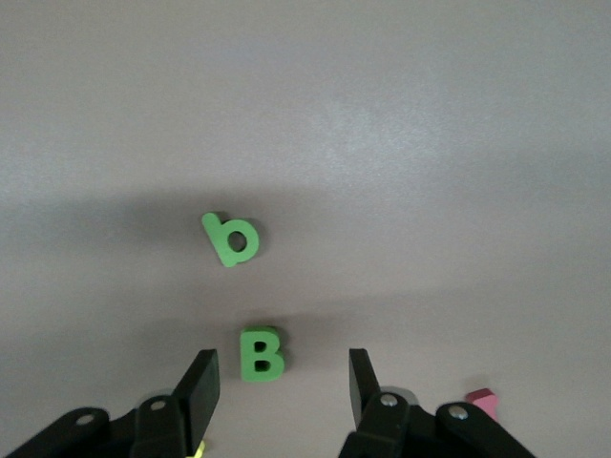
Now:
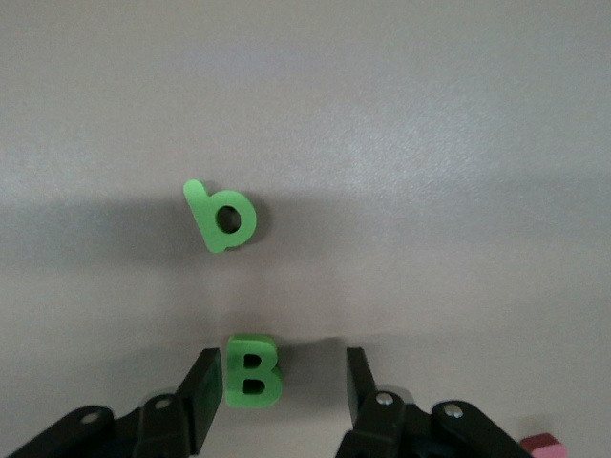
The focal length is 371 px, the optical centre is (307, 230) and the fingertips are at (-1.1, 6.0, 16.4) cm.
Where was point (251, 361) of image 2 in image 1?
[259, 346]
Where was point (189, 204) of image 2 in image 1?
[206, 229]
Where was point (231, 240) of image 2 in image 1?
[240, 257]
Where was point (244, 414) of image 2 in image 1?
[255, 387]
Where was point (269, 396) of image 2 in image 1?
[274, 372]
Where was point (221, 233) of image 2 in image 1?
[233, 252]
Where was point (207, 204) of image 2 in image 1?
[220, 230]
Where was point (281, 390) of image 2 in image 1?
[283, 367]
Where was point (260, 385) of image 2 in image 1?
[267, 365]
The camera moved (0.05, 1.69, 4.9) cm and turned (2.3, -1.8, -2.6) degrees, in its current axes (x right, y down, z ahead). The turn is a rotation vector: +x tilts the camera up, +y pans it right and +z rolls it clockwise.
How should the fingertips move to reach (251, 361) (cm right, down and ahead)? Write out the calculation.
Match in image 1: (259, 346)
Lens distortion: small
With the camera's turn undone = (259, 346) rotated by (-2.3, 1.8, 2.6) degrees = (265, 360)
Disparity in x = 265 − 251 = 14 px
Pixels from centre = 265 − 307 = -42 px
Depth = (focal length × move right − pixels from centre × move ahead) ÷ disparity = (371 × 0.05 − (-42) × 4.9) ÷ 14 = (18.55 − (-205.8)) ÷ 14 = 224.35 ÷ 14 = 16.0 cm
Right of the camera = (x − centre x) × depth ÷ focal length = (251 − 307) × 16.0 ÷ 371 = -2.4 cm
Down from the camera = (y − centre y) × depth ÷ focal length = (361 − 230) × 16.0 ÷ 371 = 5.6 cm
Offset = (right, down, depth) − fingertips = (-2.4, 5.6, 16.0) − (-1.1, 6.0, 16.4) = (-1.3, -0.4, -0.4) cm
Between the fingers? yes
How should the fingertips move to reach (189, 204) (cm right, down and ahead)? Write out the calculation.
Match in image 1: (206, 229)
Lens distortion: small
With the camera's turn undone = (206, 229) rotated by (-2.3, 1.8, 2.6) degrees = (218, 240)
Disparity in y = 240 − 204 = 36 px
Pixels from centre = 240 − 230 = 10 px
Depth = (focal length × move down − pixels from centre × move ahead) ÷ disparity = (371 × 1.69 − 10 × 4.9) ÷ 36 = (626.99 − 49) ÷ 36 = 577.99 ÷ 36 = 16.1 cm
Right of the camera = (x − centre x) × depth ÷ focal length = (189 − 307) × 16.1 ÷ 371 = -5.1 cm
Down from the camera = (y − centre y) × depth ÷ focal length = (204 − 230) × 16.1 ÷ 371 = -1.1 cm
Offset = (right, down, depth) − fingertips = (-5.1, -1.1, 16.1) − (-1.1, 6.0, 16.4) = (-4.0, -7.1, -0.3) cm
Between the fingers? no
